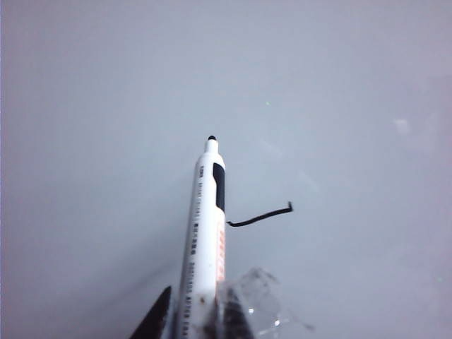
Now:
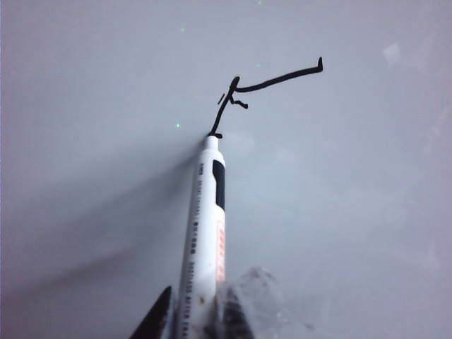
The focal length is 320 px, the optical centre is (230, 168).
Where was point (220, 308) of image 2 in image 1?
moved
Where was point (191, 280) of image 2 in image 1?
on the gripper
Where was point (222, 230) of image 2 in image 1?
moved
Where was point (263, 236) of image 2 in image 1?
out of view
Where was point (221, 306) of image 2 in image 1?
moved
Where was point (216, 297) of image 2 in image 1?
moved
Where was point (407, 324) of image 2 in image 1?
out of view
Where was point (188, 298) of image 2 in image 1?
on the gripper
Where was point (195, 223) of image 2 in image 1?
moved
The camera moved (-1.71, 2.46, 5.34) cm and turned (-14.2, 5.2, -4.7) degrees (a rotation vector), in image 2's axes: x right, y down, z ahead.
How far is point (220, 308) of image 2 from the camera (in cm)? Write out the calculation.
Same point in image 1: it moved, so can't triangulate
Depth by eye: about 9.4 cm
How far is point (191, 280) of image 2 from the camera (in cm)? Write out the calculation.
Same point in image 1: it moves with the camera, so can't triangulate
Depth by eye: about 10.2 cm
